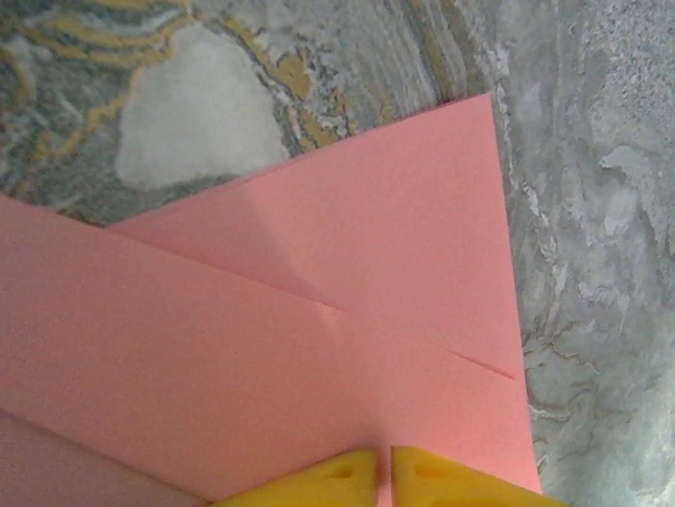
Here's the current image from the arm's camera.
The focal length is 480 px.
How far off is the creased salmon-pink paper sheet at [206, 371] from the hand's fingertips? approx. 4.6 cm
